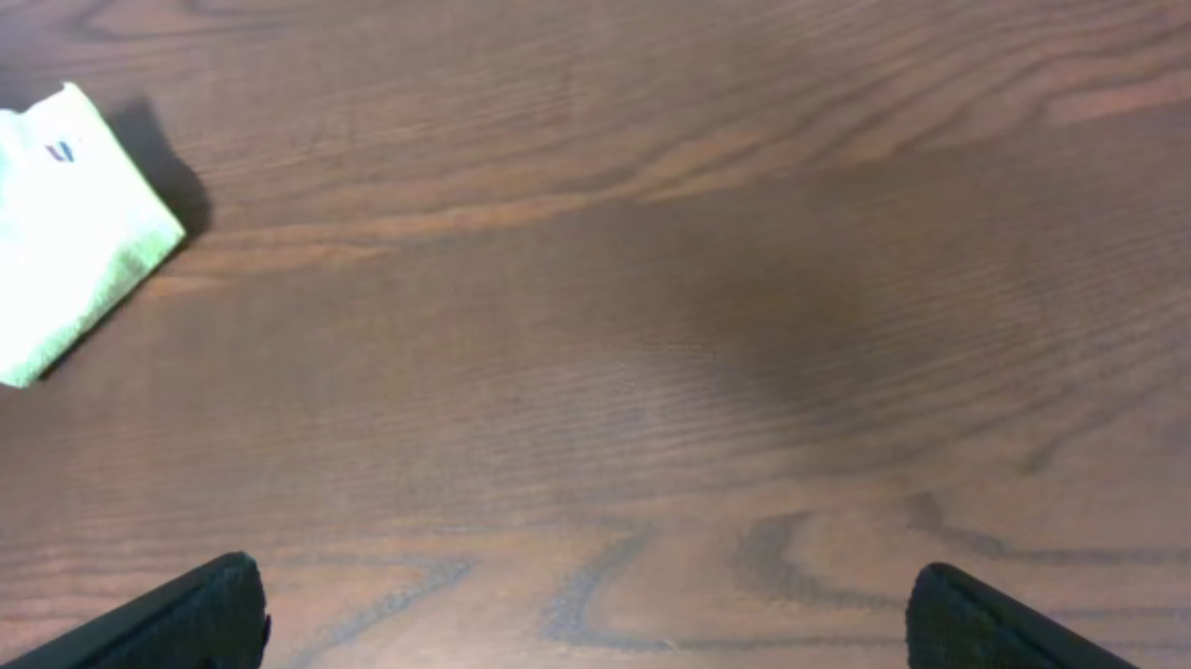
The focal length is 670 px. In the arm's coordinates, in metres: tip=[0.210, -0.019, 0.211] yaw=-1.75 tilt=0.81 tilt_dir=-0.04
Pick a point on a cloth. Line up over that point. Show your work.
Cloth: pixel (54, 228)
Spot straight below the gripper: (650, 620)
Offset right in the picture: about -0.325 m
Offset up in the picture: about 0.202 m
Picture right, in the arm's axes = (cos(yaw), sin(yaw)) = (cos(-1.75), sin(-1.75)) = (-0.178, -0.984)
Picture up, in the arm's axes = (-sin(yaw), cos(yaw)) = (0.984, -0.178)
Move = offset right * picture right + offset up * picture up = -0.325 * (-0.178, -0.984) + 0.202 * (0.984, -0.178) = (0.257, 0.284) m
Goal = tip + move = (0.210, -0.019) + (0.257, 0.284) = (0.467, 0.265) m
Length of the move = sqrt(0.257^2 + 0.284^2) = 0.383 m
Already lined up (within 0.02 m)? 0.383 >= 0.02, so no
